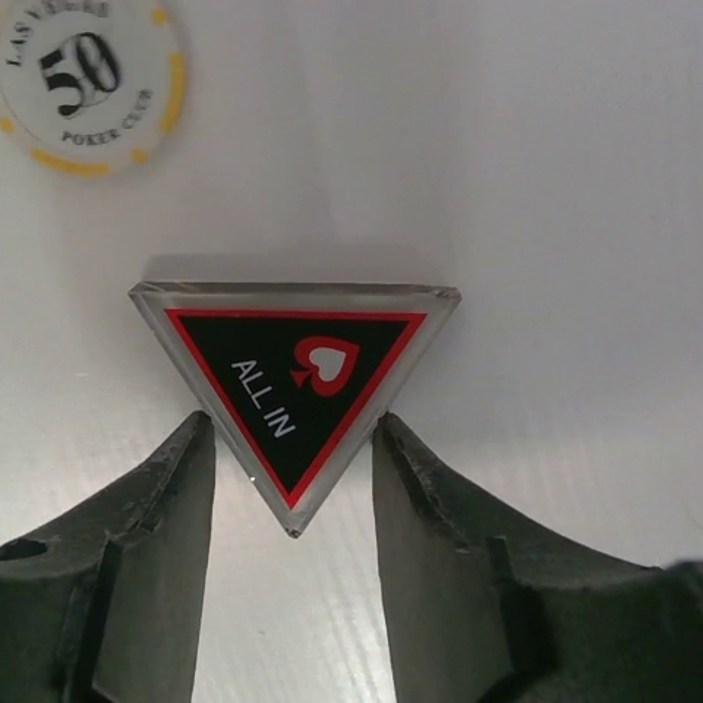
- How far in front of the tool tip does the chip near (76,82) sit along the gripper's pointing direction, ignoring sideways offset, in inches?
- The forward offset of the chip near (76,82) from the gripper's fingertips along the tool axis is 1.7 inches.
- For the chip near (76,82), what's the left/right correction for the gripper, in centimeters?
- The lateral move that lines the hand up with the chip near (76,82) is 4.5 centimeters left.
